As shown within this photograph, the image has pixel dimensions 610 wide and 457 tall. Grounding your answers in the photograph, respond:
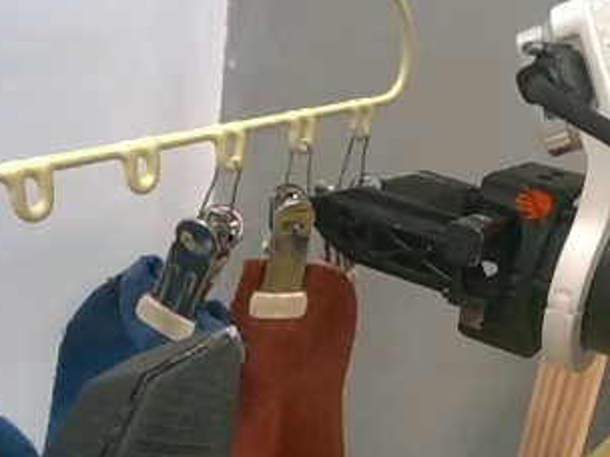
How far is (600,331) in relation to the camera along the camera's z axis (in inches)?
9.16

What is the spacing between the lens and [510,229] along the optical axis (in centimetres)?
25.3

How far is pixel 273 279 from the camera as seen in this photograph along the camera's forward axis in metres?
0.280

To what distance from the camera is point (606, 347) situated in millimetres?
234

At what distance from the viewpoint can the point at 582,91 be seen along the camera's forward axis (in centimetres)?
23.3

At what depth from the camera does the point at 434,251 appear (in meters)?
0.258

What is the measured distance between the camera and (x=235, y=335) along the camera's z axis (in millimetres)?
112

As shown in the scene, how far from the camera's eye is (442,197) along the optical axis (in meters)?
0.274

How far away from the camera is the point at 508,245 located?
0.829 feet
